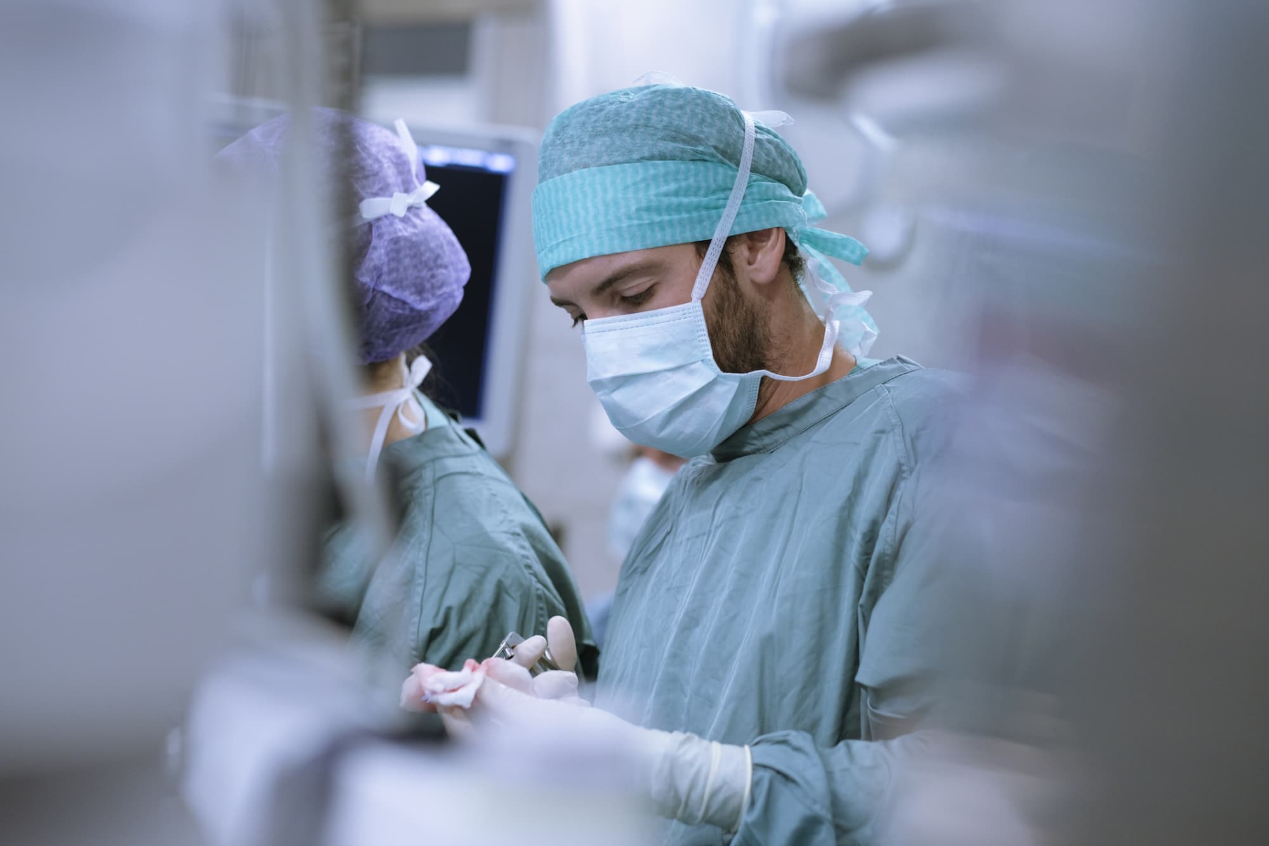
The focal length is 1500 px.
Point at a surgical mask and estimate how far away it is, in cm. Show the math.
Location: (681, 357)
Edges: (625, 436), (752, 118)
Apparent size = √((752 − 625)² + (436 − 118)²) = 342 px
Real size ≈ 24.1 cm
Distance = focal length × real size ÷ apparent size = 1500 × 24.1 ÷ 342 = 105.7 cm
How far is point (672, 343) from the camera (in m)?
1.052
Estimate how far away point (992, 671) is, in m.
0.612
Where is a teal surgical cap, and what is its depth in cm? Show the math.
Location: (672, 183)
Edges: (540, 150), (865, 249)
Apparent size = √((865 − 540)² + (249 − 150)²) = 340 px
Real size ≈ 23.6 cm
Distance = focal length × real size ÷ apparent size = 1500 × 23.6 ÷ 340 = 104.1 cm
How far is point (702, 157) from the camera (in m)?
1.041
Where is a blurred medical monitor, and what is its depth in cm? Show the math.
Location: (492, 256)
Edges: (419, 124), (510, 446)
Apparent size = √((510 − 419)² + (446 − 124)²) = 335 px
Real size ≈ 34.4 cm
Distance = focal length × real size ÷ apparent size = 1500 × 34.4 ÷ 335 = 154.0 cm
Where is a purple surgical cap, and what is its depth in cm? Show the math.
Location: (387, 242)
Edges: (313, 110), (438, 325)
Apparent size = √((438 − 313)² + (325 − 110)²) = 249 px
Real size ≈ 19.5 cm
Distance = focal length × real size ÷ apparent size = 1500 × 19.5 ÷ 249 = 117.5 cm
